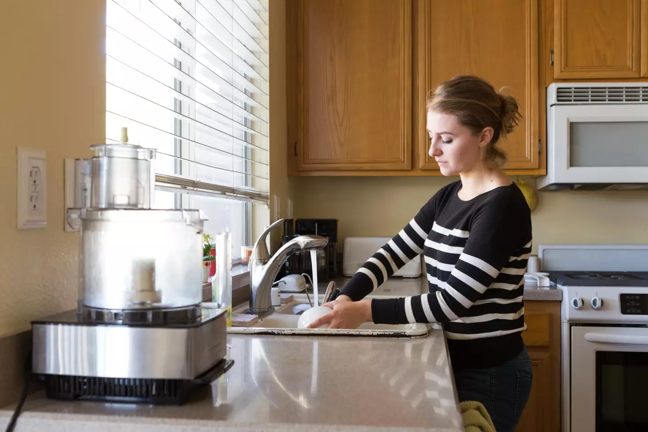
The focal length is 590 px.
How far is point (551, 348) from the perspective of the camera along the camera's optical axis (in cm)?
233

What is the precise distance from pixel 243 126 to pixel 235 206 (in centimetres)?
33

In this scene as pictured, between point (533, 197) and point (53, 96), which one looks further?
point (533, 197)

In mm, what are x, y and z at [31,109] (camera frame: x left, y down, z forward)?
(445, -162, 892)

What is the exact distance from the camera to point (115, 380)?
82 centimetres

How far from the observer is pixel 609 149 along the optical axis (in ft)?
8.32

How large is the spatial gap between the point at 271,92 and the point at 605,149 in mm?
1458

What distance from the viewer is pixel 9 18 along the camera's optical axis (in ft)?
2.78

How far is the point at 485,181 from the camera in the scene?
55.1 inches

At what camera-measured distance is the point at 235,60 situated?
2123 mm

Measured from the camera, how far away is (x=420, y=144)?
2.69 meters

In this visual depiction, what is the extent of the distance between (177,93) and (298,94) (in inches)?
46.0

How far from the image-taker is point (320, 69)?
2.72 m

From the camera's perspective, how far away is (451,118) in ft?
4.60

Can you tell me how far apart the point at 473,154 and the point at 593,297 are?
3.85 ft

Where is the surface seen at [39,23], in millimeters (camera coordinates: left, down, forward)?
(442, -300, 912)

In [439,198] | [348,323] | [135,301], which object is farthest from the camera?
[439,198]

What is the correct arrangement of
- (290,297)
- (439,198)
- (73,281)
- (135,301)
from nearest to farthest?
(135,301) < (73,281) < (439,198) < (290,297)

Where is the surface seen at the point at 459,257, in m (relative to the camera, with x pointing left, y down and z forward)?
(-0.30, 0.09, 1.30)

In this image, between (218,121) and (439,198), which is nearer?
(439,198)

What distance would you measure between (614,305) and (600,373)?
27cm

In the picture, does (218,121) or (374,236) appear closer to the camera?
(218,121)

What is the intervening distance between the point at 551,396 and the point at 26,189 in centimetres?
211
